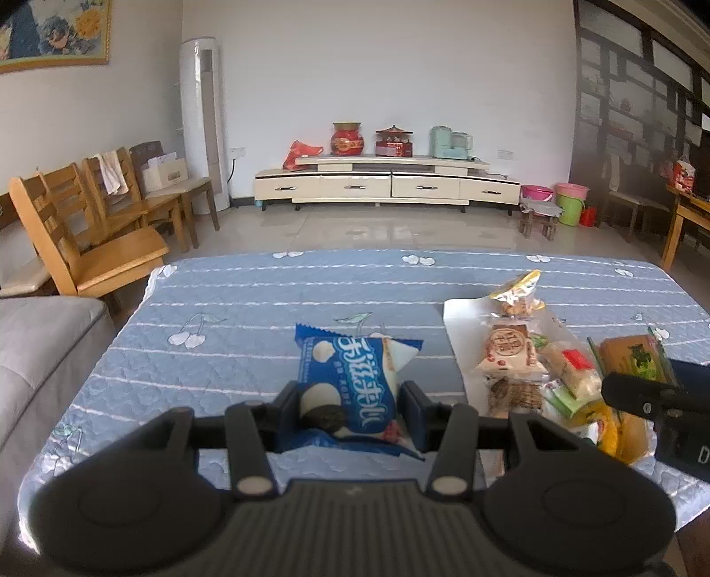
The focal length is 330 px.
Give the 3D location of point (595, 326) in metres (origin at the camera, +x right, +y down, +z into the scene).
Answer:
(0.404, 0.021, 0.449)

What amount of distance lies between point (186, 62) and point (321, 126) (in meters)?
1.35

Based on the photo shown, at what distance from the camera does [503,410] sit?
288mm

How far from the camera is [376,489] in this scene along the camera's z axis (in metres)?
0.06

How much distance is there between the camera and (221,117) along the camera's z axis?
2.40 m

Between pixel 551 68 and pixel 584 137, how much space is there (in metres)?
0.73

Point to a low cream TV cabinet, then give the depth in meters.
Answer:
(386,182), 2.509 meters

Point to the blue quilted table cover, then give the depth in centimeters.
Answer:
(222,311), 50.1 centimeters

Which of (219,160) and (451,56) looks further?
(219,160)

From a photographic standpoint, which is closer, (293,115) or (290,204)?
(293,115)

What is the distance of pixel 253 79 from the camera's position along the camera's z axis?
2245 mm

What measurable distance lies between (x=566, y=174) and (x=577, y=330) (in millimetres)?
2935

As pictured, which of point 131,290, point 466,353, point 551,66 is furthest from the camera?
point 551,66

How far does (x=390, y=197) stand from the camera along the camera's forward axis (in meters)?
2.57

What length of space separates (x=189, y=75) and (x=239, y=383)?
2.88m

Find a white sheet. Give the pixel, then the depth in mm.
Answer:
(462,311), 468 mm

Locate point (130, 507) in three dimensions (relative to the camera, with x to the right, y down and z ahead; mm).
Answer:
(-44, 38, 46)

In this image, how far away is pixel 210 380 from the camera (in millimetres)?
374

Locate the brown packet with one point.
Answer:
[635, 360]

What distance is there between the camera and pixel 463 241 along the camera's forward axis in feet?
6.90

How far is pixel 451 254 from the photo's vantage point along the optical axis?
66.6 cm

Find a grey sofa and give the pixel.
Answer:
(40, 355)
